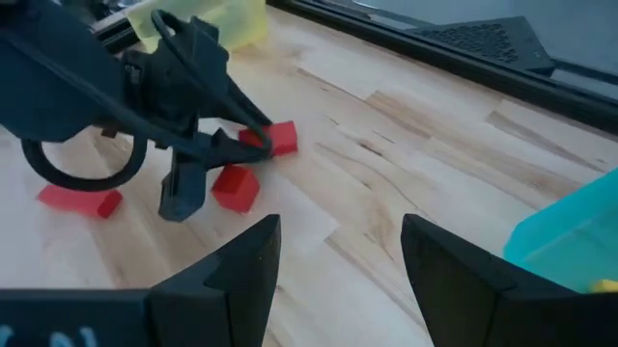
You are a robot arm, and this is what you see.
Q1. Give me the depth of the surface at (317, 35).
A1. 472 mm

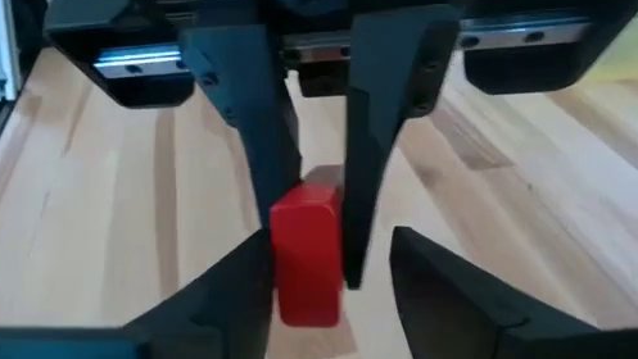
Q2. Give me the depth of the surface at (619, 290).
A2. 256 mm

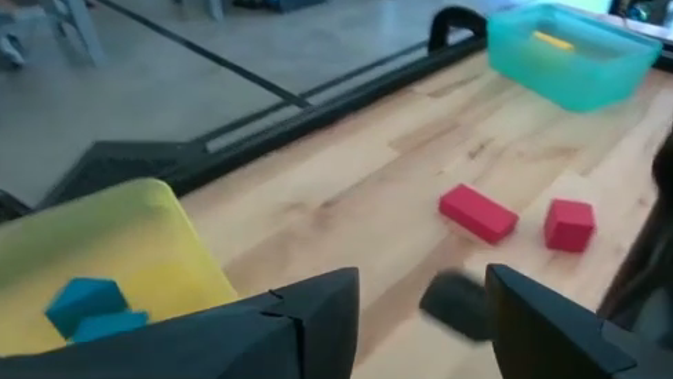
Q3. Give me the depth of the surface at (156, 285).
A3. 329 mm

